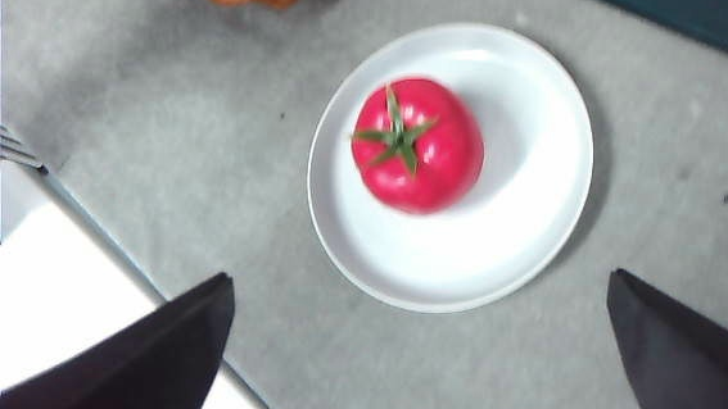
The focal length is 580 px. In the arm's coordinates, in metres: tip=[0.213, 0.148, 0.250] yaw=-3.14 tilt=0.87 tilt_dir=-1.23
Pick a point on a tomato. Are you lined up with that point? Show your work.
Tomato: pixel (417, 151)
Going straight down, the gripper lands at: (569, 368)
Gap right in the image ≈ -0.060 m
Gap up in the image ≈ 0.106 m
Image right, in the arm's axes = (cos(yaw), sin(yaw)) = (cos(-3.14), sin(-3.14)) = (-1.000, -0.002)
Image up, in the arm's axes = (-sin(yaw), cos(yaw)) = (0.002, -1.000)
Move = gap right × image right + gap up × image up = -0.060 × (-1.000, -0.002) + 0.106 × (0.002, -1.000) = (0.060, -0.106) m
Target = tip + move = (0.213, 0.148) + (0.060, -0.106) = (0.273, 0.042) m
Distance to move = √(0.060² + (-0.106)²) = 0.122 m
Lined up (within 0.02 m)? 0.122 ≥ 0.02, so no
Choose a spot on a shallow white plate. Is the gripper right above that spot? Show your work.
Shallow white plate: pixel (457, 258)
Going straight down, the gripper lands at: (569, 368)
Gap right in the image ≈ -0.059 m
Gap up in the image ≈ 0.062 m
Image right, in the arm's axes = (cos(yaw), sin(yaw)) = (cos(-3.14), sin(-3.14)) = (-1.000, -0.002)
Image up, in the arm's axes = (-sin(yaw), cos(yaw)) = (0.002, -1.000)
Move = gap right × image right + gap up × image up = -0.059 × (-1.000, -0.002) + 0.062 × (0.002, -1.000) = (0.059, -0.062) m
Target = tip + move = (0.213, 0.148) + (0.059, -0.062) = (0.272, 0.086) m
Distance to move = √(0.059² + (-0.062)²) = 0.086 m
Lined up (within 0.02 m)? 0.086 ≥ 0.02, so no
